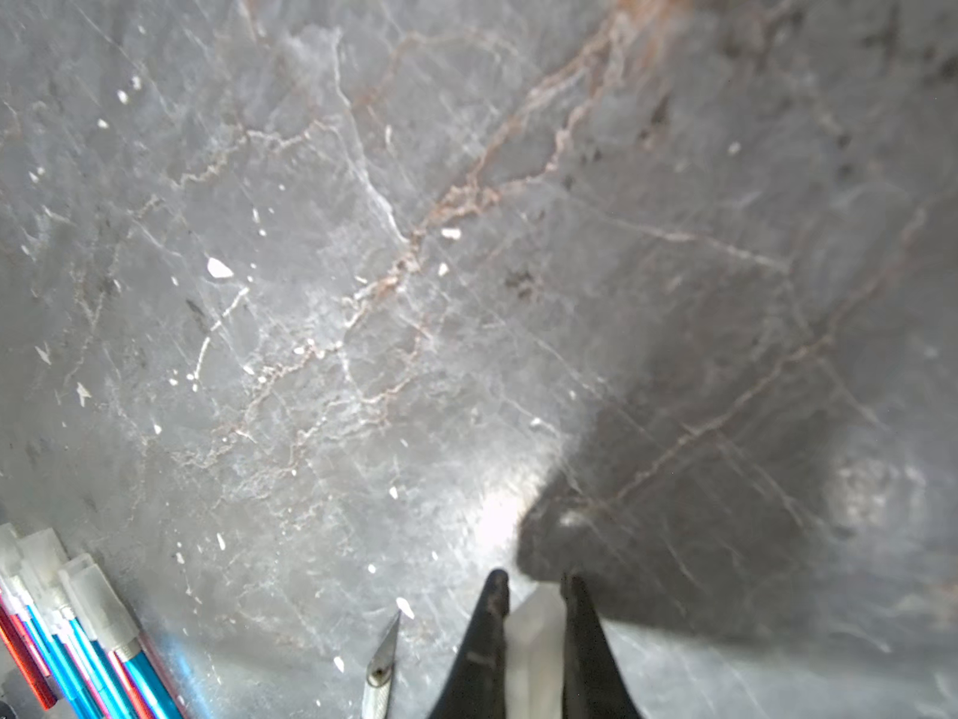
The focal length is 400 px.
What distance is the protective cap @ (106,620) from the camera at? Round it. approx. 8 in
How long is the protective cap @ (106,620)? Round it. approx. 2 in
